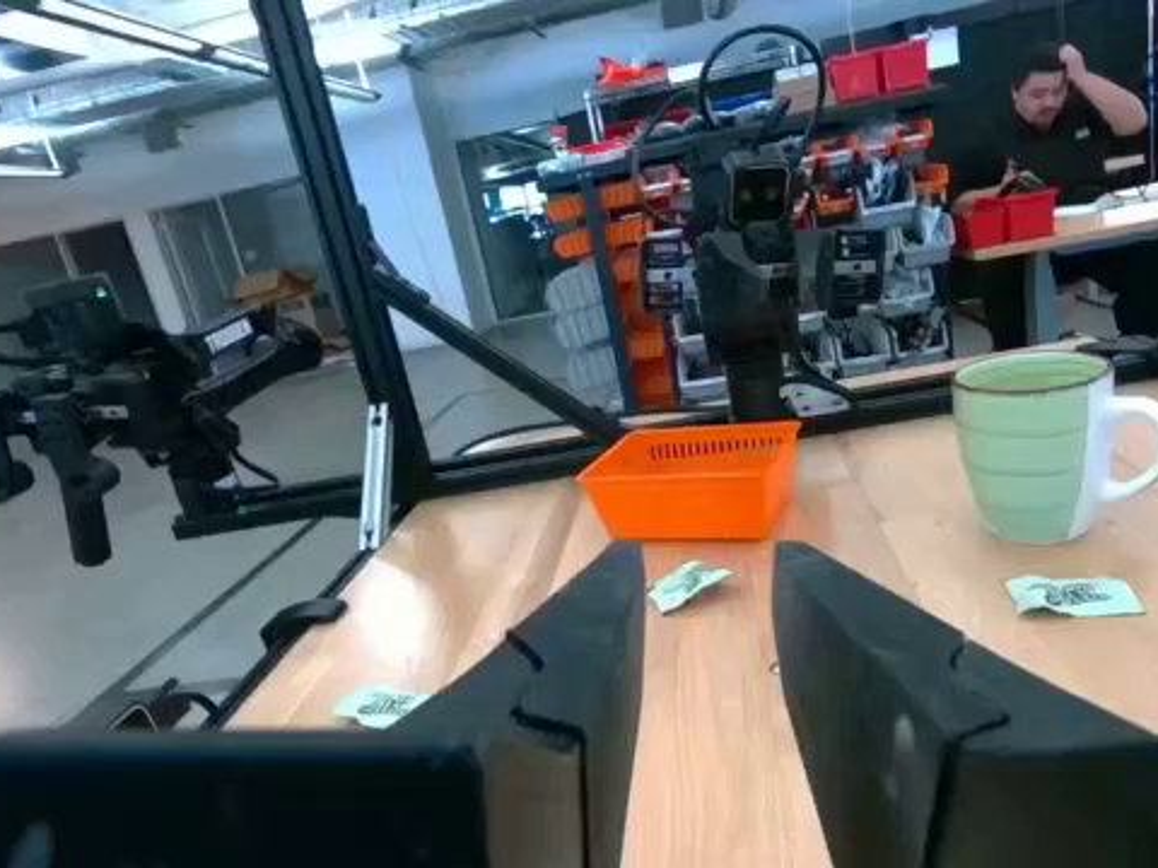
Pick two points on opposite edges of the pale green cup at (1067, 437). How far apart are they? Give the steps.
Physical size ≈ 11.2 cm
Endpoints: (1051, 353), (1086, 528)
Size in pixels = sqrt((1086 - 1051)^2 + (528 - 353)^2) = 178 px
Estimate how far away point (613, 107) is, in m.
3.981
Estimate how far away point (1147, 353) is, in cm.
69.9
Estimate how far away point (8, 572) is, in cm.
348.2
